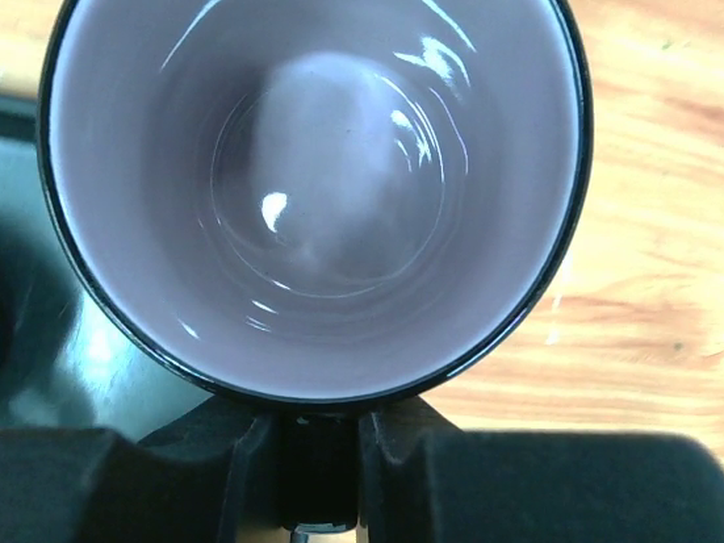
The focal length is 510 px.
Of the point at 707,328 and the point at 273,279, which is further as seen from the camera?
the point at 707,328

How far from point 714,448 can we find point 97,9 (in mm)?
310

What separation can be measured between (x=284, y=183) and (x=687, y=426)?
0.240 metres

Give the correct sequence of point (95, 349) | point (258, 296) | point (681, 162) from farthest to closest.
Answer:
point (681, 162) → point (95, 349) → point (258, 296)

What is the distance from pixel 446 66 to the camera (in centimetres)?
10.8

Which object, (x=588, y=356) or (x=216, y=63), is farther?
(x=588, y=356)

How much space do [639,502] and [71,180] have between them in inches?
3.43

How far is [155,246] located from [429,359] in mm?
57

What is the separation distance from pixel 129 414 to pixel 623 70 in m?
0.254

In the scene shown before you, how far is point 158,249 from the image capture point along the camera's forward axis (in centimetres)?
9.9

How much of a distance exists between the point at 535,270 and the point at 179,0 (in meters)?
0.080

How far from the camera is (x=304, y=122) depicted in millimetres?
125

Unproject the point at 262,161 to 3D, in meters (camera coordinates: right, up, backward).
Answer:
(-0.025, 0.027, -0.126)

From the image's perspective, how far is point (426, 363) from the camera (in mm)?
85

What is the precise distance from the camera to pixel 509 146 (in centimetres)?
10.0

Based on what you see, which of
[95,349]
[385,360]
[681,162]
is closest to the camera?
[385,360]

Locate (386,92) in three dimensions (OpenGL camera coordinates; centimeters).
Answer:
(0.6, 4.3, -12.3)

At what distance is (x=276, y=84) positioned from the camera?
0.123m

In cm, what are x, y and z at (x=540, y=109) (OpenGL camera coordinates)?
(3.2, 2.9, -9.1)

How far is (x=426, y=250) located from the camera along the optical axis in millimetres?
123

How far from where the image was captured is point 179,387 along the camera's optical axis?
0.688 feet

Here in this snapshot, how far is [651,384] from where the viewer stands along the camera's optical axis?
9.66 inches

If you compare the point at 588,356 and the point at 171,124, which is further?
the point at 588,356
